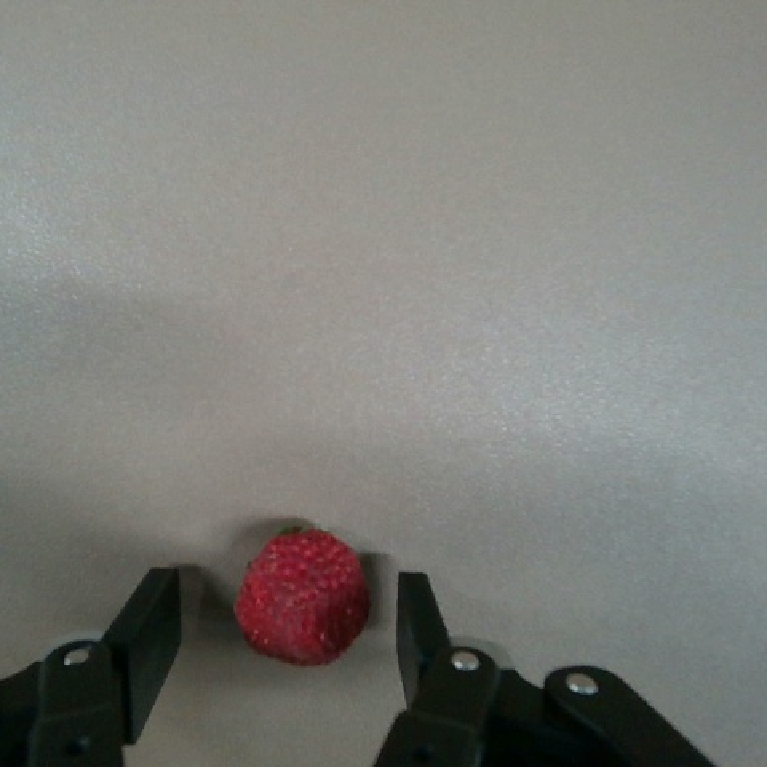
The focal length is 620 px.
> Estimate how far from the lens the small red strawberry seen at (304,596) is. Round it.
14 cm, roughly.
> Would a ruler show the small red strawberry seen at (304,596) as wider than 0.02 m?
Yes.
